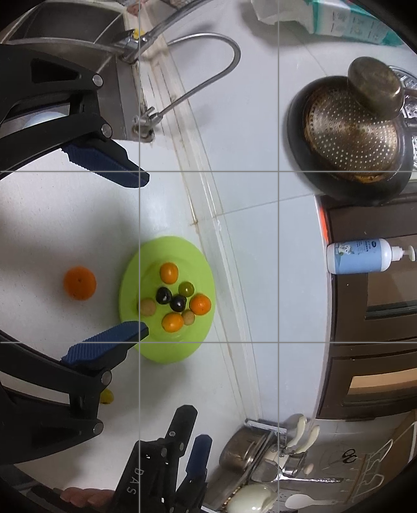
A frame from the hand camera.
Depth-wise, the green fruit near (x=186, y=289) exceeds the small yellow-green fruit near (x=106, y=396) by 0.144 m.
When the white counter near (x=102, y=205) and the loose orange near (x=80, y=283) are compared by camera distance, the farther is the white counter.
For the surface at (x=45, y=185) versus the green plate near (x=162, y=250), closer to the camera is the surface at (x=45, y=185).
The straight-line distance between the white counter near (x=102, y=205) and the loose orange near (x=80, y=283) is 0.120 m.
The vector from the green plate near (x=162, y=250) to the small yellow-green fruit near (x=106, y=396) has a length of 0.243 m.
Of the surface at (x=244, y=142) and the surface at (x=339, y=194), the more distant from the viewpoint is the surface at (x=244, y=142).
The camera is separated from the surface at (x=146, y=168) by 0.323 m.
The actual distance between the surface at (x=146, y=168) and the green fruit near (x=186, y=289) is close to 0.229 m.
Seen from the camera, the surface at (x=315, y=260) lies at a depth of 0.301 m.
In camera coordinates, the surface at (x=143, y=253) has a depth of 0.284 m.
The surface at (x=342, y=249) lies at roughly 0.279 m from the camera.
